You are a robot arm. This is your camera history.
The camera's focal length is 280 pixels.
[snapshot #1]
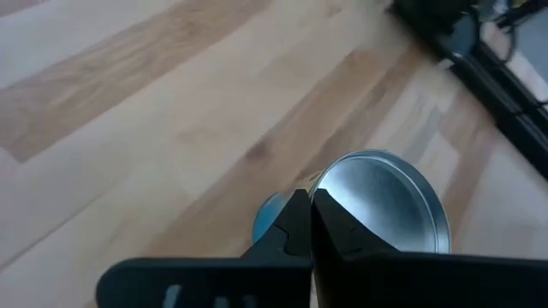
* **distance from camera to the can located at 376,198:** 5.5 inches
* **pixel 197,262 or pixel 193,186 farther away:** pixel 193,186
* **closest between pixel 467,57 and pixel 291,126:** pixel 291,126
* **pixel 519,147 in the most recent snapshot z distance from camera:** 14.4 inches
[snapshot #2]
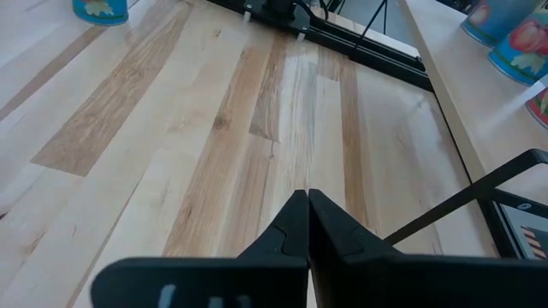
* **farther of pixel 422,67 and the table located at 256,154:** pixel 422,67
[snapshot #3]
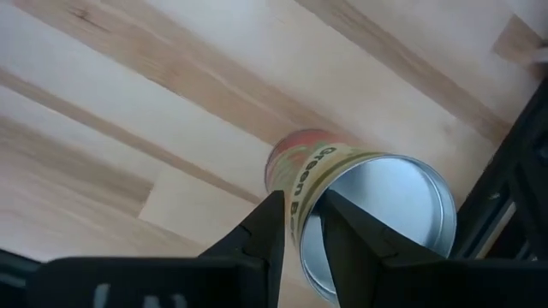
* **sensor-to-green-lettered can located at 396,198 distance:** 4.6 inches
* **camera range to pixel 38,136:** 6.8 inches
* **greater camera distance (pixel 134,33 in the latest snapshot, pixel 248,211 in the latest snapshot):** pixel 248,211 in the latest snapshot
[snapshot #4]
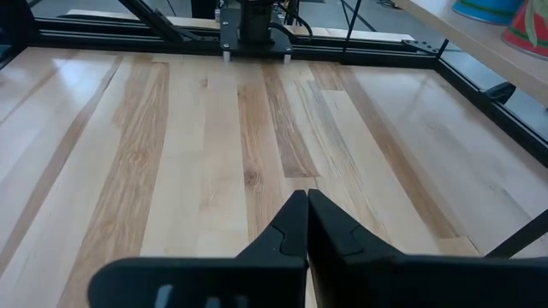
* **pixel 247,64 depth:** 18.9 inches
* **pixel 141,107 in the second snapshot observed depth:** 12.5 inches
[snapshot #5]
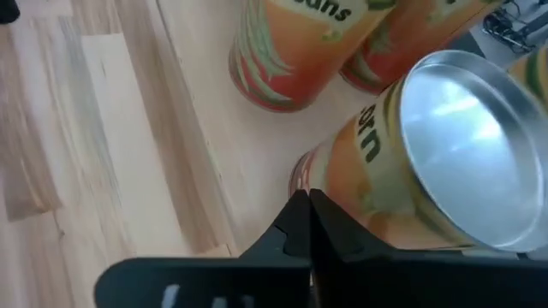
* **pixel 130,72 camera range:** 12.2 inches
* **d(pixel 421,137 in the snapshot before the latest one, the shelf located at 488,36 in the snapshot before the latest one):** 6.0 inches
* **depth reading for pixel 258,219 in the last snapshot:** 6.1 inches
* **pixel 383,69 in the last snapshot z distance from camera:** 7.4 inches
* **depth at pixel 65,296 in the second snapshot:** 7.8 inches
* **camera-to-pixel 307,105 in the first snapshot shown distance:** 10.3 inches
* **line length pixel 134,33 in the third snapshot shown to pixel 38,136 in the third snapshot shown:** 3.5 inches
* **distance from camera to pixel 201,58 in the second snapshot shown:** 16.0 inches
